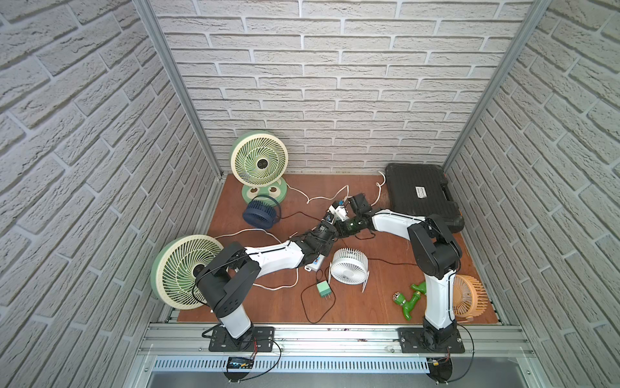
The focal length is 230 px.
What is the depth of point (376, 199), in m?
1.113
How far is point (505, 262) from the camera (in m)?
0.842
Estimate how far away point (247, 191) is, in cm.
112.1
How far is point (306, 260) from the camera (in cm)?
65.7
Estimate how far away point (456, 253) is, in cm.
55.9
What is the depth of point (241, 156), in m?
0.891
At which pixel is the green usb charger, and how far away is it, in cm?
(324, 285), 85.0 cm
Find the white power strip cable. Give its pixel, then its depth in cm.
(378, 185), 112.8 cm
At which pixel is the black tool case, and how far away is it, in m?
(419, 189), 1.066 m
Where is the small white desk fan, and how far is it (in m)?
(349, 265), 0.787 m
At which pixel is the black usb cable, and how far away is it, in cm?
(316, 284), 85.0 cm
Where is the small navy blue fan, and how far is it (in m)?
(257, 214), 0.922 m
